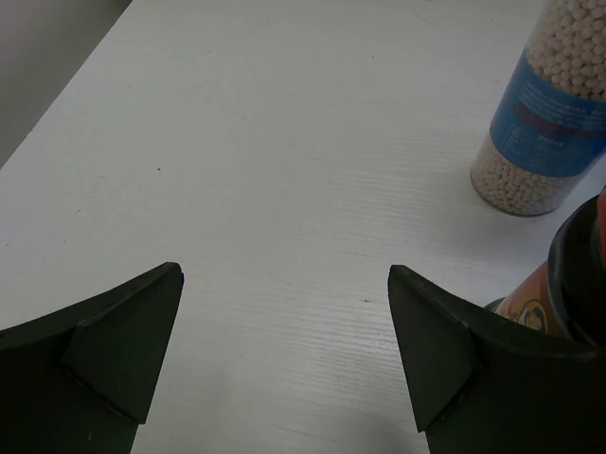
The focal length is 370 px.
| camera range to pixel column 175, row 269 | 14.8 cm |
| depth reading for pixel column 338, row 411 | 18.5 cm |
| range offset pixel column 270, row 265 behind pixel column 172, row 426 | 4.3 cm |
